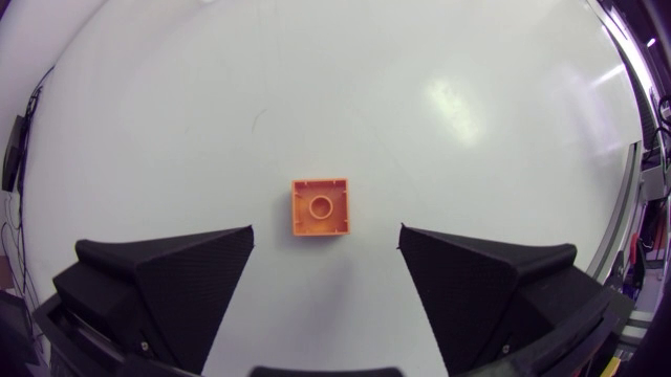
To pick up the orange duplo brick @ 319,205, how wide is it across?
32 mm.

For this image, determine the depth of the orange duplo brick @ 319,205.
133 mm.

